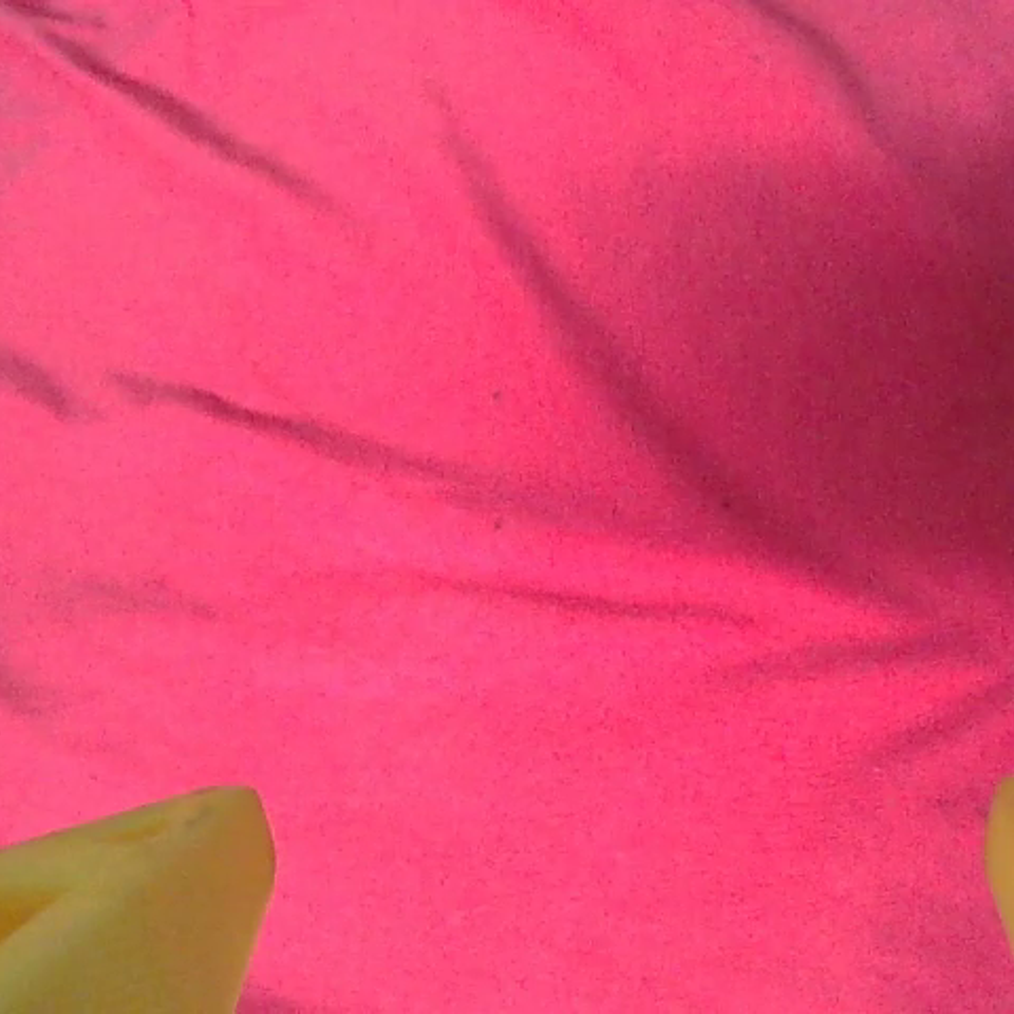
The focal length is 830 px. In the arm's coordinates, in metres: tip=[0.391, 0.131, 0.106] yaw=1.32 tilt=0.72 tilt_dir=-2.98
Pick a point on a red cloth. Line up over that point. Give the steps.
Red cloth: pixel (609, 453)
Spot straight below the gripper: (768, 754)
Offset right in the image: about -0.034 m
Offset up in the image: about 0.070 m
Image right, in the arm's axes = (cos(yaw), sin(yaw)) = (cos(1.32), sin(1.32)) = (0.248, 0.969)
Image up, in the arm's axes = (-sin(yaw), cos(yaw)) = (-0.969, 0.248)
Move = offset right * image right + offset up * image up = -0.034 * (0.248, 0.969) + 0.070 * (-0.969, 0.248) = (-0.076, -0.016) m
Goal = tip + move = (0.391, 0.131) + (-0.076, -0.016) = (0.315, 0.115) m
Length of the move = sqrt((-0.076)^2 + (-0.016)^2) = 0.078 m
Lined up before the move (within 0.02 m)? 0.078 >= 0.02, so no
